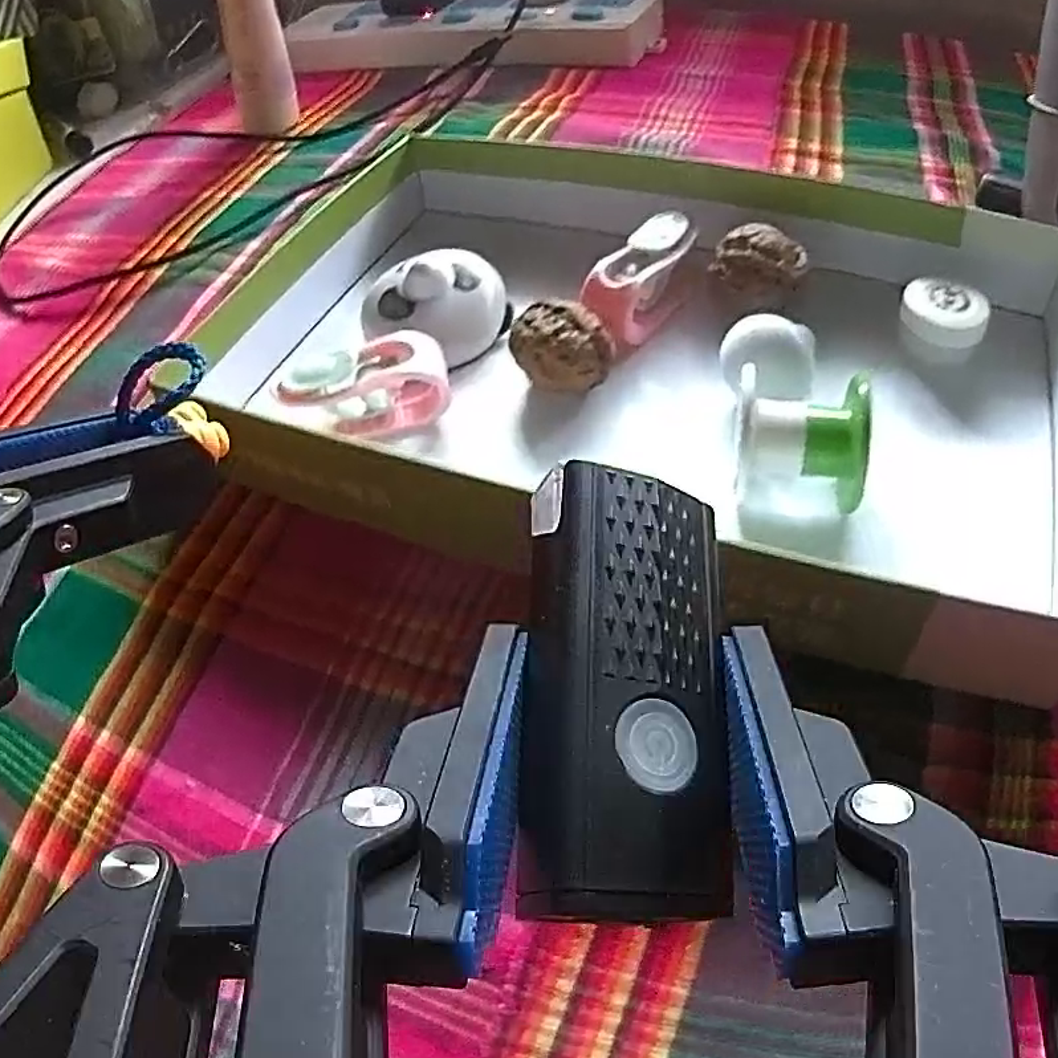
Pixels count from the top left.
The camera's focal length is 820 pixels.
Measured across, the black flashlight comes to 2.7 cm.
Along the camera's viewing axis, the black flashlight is 10.1 cm out.
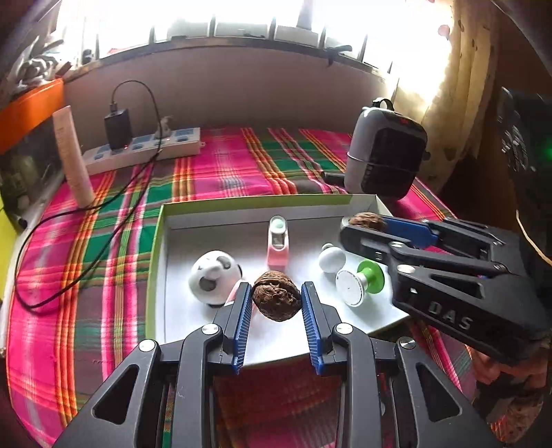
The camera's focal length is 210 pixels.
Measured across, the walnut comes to 2.4 cm.
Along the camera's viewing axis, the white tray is 20.7 cm out.
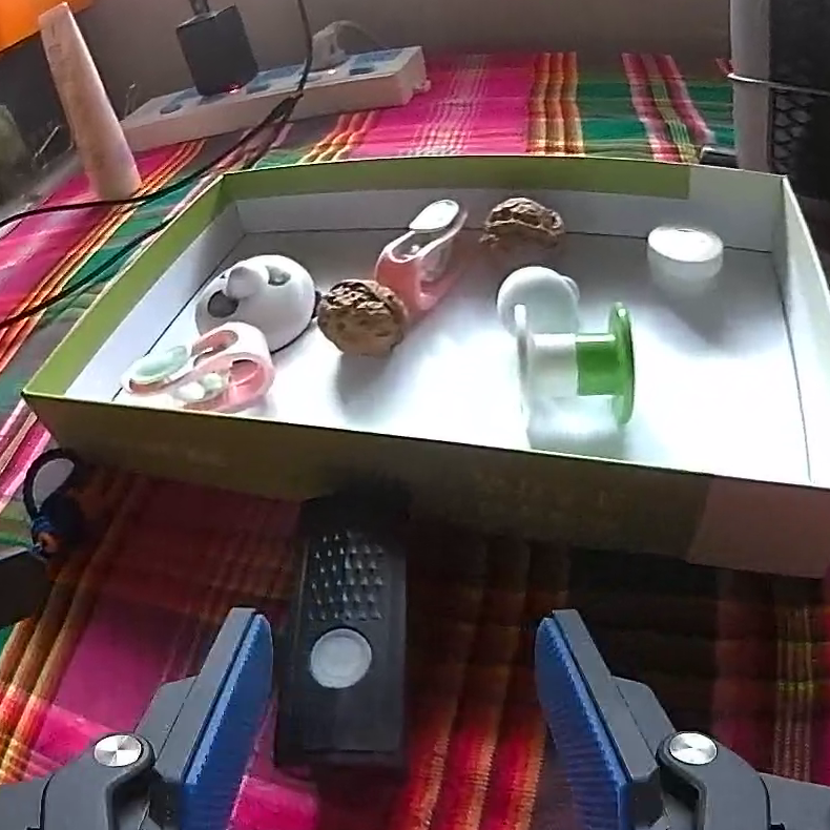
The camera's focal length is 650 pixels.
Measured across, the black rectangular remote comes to 2.5 cm.
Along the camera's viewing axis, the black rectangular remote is 12.7 cm out.
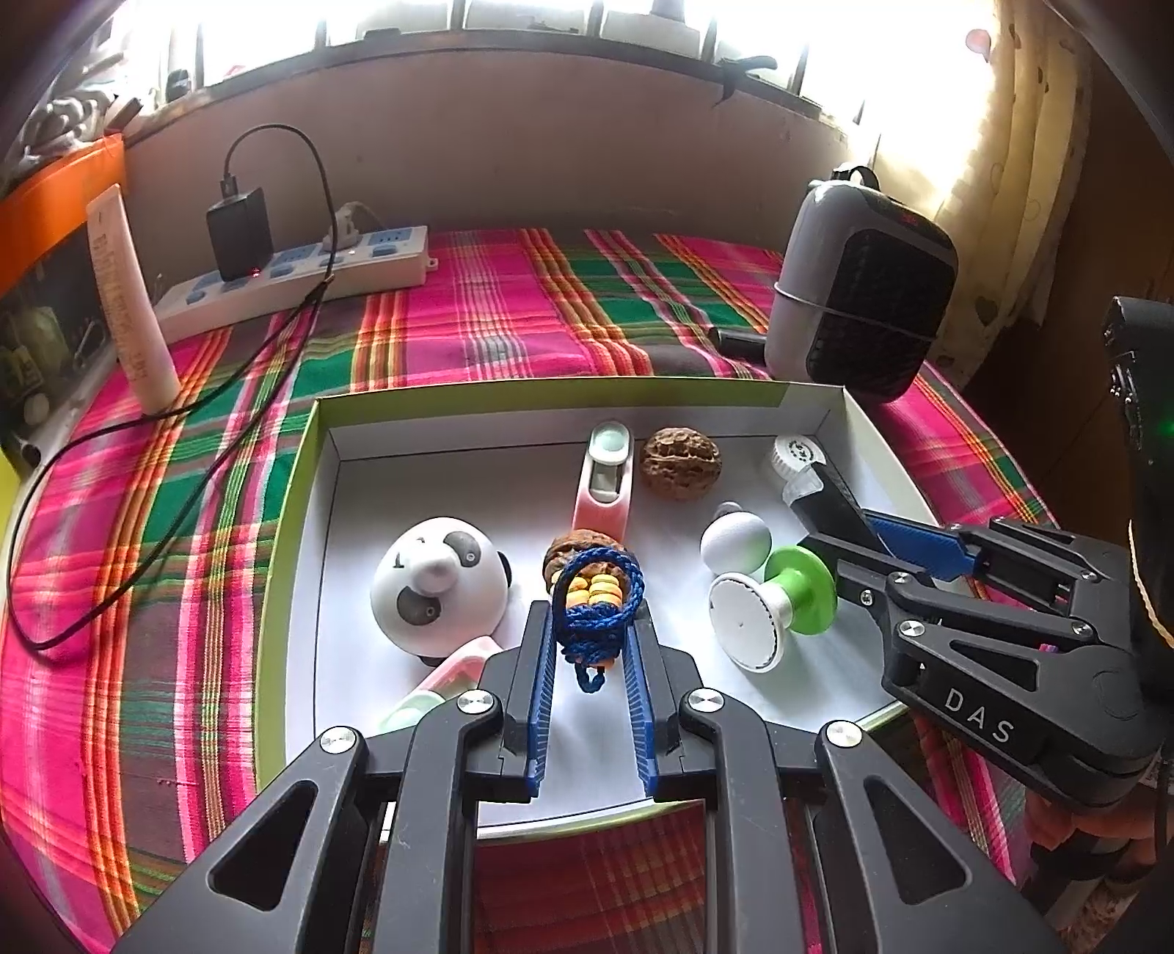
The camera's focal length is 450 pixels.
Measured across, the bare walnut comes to 3.2 cm.
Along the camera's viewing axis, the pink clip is 15.6 cm out.
